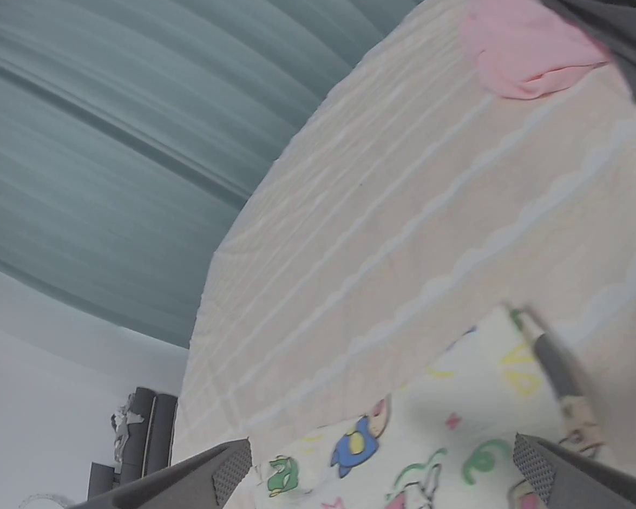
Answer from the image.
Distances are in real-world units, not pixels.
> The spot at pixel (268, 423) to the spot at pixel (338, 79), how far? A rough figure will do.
133cm
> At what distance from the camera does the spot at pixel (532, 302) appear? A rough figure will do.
12cm
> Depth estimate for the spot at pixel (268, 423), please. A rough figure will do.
29cm
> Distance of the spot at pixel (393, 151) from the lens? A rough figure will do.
34cm
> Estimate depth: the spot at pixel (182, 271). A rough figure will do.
175cm
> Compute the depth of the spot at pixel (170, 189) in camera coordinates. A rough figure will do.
145cm
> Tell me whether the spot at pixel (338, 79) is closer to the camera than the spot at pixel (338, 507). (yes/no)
No
